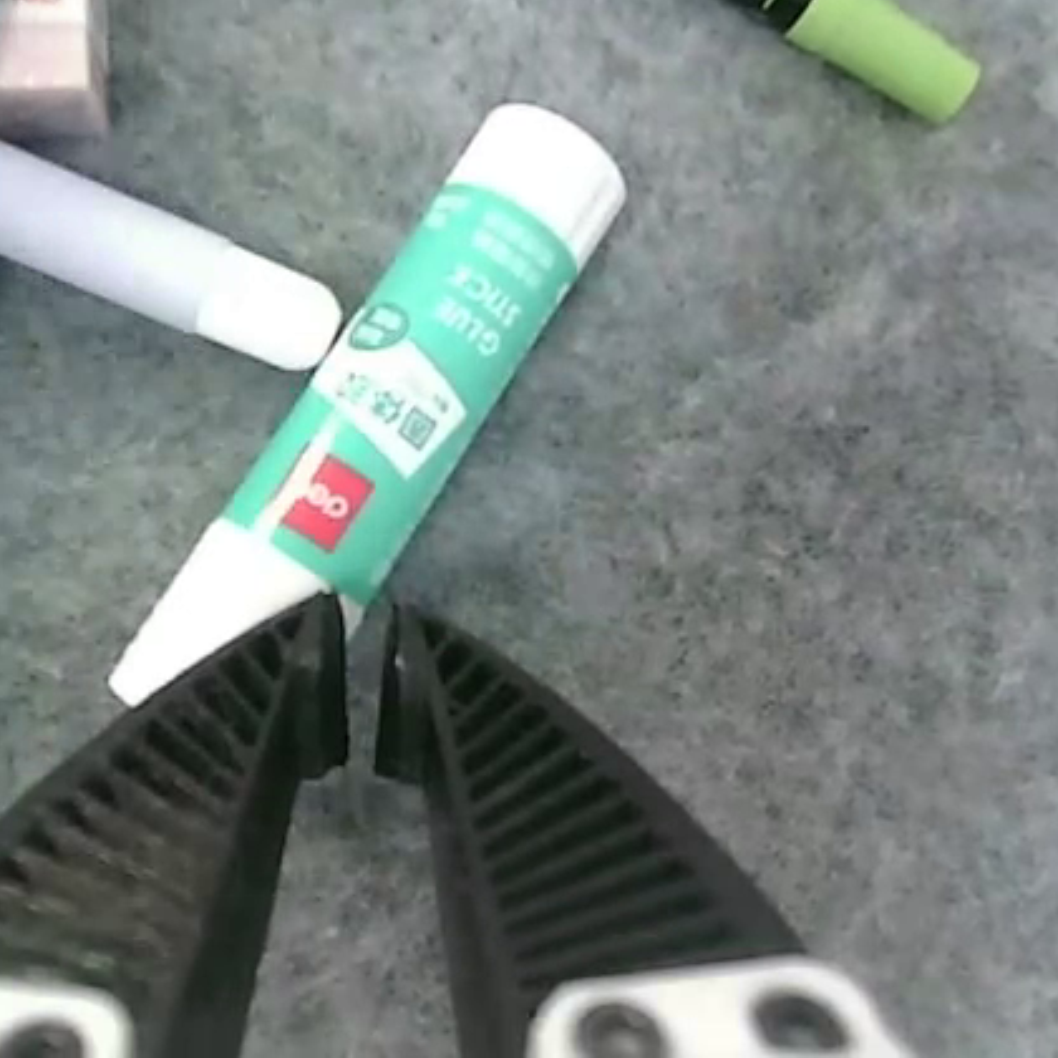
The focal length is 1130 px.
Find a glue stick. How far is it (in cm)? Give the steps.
Location: (419, 391)
Endpoints: (310, 386), (445, 479)
Apparent size = sqrt((445 - 310)**2 + (479 - 386)**2) = 164 px
True size ~ 1.9 cm
Distance = focal length * true size / apparent size = 1130 * 1.9 / 164 = 13.1 cm
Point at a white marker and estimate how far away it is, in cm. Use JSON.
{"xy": [127, 253], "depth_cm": 13.0}
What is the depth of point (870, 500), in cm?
15.1
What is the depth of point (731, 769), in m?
0.144
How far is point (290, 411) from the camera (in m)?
0.141
